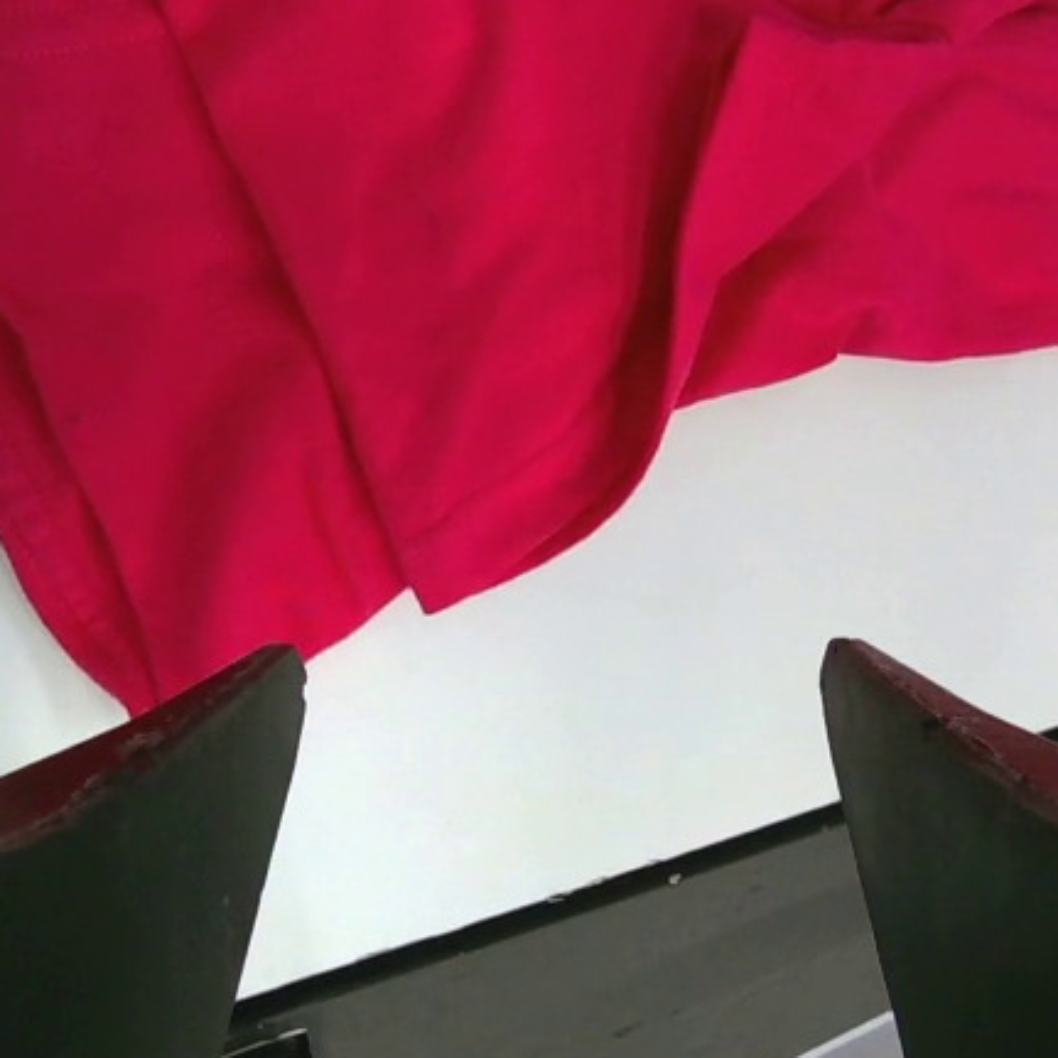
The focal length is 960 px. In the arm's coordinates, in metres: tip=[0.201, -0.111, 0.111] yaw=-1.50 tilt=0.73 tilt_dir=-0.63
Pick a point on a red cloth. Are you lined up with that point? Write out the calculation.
Red cloth: pixel (303, 281)
Spot straight below the gripper: (369, 511)
Error right in the image ≈ -0.010 m
Error up in the image ≈ 0.052 m
Image right, in the arm's axes = (cos(yaw), sin(yaw)) = (cos(-1.50), sin(-1.50)) = (0.071, -0.997)
Image up, in the arm's axes = (-sin(yaw), cos(yaw)) = (0.997, 0.071)
Move = error right × image right + error up × image up = -0.010 × (0.071, -0.997) + 0.052 × (0.997, 0.071) = (0.051, 0.014) m
Target = tip + move = (0.201, -0.111) + (0.051, 0.014) = (0.252, -0.097) m
Distance to move = √(0.051² + 0.014²) = 0.053 m
Lined up (within 0.02 m)? 0.053 ≥ 0.02, so no
